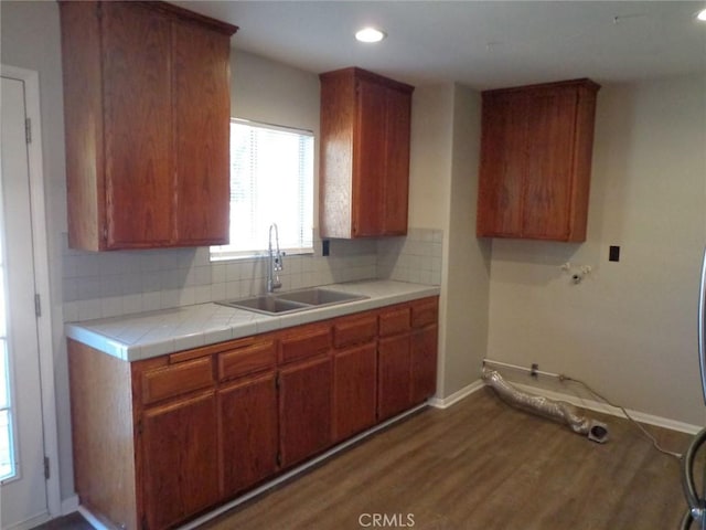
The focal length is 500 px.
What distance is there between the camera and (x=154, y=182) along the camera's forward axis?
7.79 feet

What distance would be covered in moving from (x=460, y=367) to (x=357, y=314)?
4.48 feet

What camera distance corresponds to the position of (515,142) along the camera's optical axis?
3871mm

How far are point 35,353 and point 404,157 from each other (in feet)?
8.97

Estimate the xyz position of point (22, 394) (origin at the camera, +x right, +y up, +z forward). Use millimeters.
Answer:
(-1523, -597, 2305)

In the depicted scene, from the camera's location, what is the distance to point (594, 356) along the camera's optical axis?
12.7ft

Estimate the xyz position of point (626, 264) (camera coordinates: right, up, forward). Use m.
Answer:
(2.00, 0.00, 3.66)

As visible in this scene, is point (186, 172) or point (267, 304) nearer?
point (186, 172)

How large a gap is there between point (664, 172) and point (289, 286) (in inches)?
107

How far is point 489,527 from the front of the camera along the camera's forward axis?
7.95 ft

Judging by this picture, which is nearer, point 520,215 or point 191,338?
point 191,338

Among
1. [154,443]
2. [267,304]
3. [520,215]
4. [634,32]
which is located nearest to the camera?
[154,443]

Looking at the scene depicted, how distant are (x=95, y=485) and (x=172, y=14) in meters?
2.24

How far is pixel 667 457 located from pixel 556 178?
198 cm

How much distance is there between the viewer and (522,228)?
3.88 meters

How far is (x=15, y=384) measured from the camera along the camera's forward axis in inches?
90.0

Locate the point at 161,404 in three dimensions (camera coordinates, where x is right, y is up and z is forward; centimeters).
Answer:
(-83, -61, 217)

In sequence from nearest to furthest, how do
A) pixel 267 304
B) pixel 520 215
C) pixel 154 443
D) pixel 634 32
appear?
pixel 154 443 < pixel 634 32 < pixel 267 304 < pixel 520 215

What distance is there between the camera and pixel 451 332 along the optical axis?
155 inches

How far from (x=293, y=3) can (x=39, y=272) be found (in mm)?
1704

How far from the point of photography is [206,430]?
2.35 m

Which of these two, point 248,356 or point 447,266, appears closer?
point 248,356

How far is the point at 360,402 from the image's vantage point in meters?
3.21
